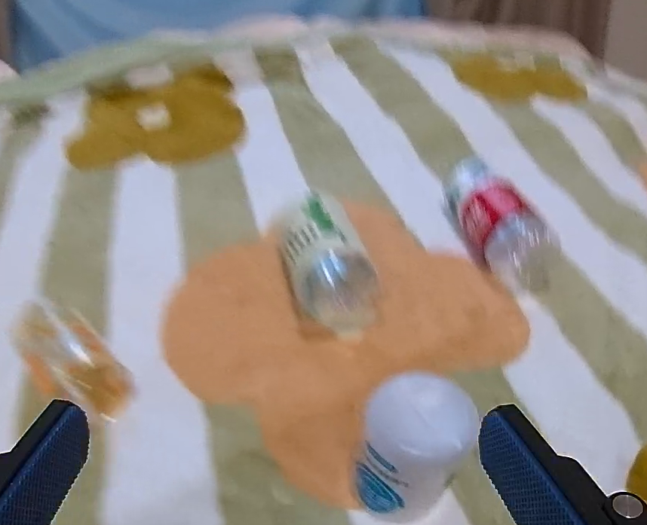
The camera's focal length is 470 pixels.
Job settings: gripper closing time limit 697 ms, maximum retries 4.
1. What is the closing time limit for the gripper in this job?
The gripper closing time limit is 697 ms.
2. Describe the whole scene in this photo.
Several clear containers with different labels and a white container with blue markings sit on a striped green and white cloth with large flower shapes. The dark jaws of a gripper reach in from the bottom corners. The picture is somewhat blurry.
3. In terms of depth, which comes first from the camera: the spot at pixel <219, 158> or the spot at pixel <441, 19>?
The spot at pixel <219, 158>
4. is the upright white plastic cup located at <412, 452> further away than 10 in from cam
No
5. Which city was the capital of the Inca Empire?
Cusco was the capital of the Inca Empire.
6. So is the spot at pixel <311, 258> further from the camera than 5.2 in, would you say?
Yes
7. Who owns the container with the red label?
Can't tell from the photo.
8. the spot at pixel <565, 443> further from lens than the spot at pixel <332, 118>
No
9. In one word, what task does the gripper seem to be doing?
Grasping
